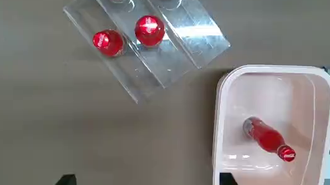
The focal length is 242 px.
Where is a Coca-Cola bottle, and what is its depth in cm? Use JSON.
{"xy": [268, 138], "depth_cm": 51.6}
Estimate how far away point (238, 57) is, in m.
0.60
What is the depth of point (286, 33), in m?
0.59
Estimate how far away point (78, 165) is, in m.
0.65
